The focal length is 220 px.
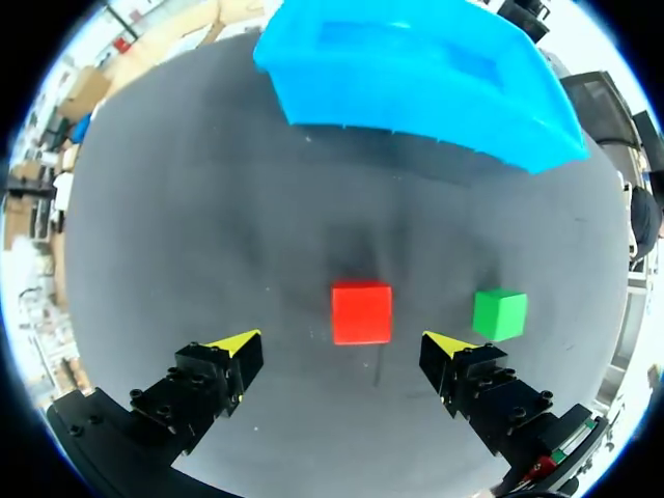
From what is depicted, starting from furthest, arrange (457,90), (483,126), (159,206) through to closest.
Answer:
(159,206) → (483,126) → (457,90)

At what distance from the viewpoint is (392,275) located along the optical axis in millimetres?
134

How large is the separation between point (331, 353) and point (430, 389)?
0.281 feet

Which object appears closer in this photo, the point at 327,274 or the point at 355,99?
the point at 355,99

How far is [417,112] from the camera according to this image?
0.10 m

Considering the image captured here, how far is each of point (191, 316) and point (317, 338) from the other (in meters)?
0.10

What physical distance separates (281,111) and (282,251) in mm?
103

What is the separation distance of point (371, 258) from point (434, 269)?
0.141 feet

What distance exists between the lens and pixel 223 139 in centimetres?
12.8

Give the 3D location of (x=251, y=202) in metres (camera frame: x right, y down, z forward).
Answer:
(-0.057, -0.033, 0.129)

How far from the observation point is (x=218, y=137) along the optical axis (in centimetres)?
12.8

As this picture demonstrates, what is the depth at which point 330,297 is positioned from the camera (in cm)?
13.3

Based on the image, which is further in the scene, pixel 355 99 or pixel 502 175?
pixel 502 175

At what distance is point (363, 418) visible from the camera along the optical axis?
13.5 cm

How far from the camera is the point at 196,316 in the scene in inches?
5.04

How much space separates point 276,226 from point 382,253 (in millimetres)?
67

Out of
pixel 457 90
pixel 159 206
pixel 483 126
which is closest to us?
pixel 457 90

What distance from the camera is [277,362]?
0.432ft

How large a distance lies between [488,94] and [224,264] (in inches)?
7.16

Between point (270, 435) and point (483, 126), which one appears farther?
point (270, 435)

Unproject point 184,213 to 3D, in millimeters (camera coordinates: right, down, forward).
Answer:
(-113, -29, 126)

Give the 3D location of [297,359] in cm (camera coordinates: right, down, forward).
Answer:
(-2.9, 7.0, 13.2)

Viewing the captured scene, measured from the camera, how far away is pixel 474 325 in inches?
5.30
